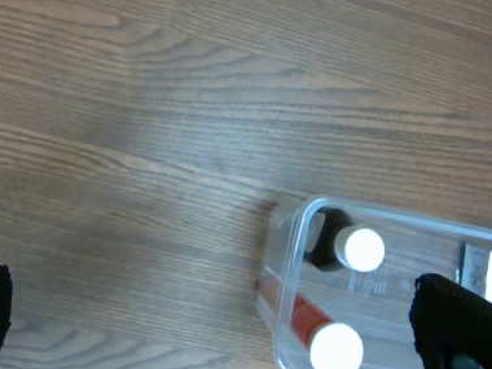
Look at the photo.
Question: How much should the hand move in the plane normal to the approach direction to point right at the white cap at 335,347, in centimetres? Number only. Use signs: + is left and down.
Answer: -7.6, 15.0

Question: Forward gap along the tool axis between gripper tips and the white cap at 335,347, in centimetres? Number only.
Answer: 9.9

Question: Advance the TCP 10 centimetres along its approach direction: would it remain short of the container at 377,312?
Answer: yes

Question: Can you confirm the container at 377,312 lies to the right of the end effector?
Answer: yes

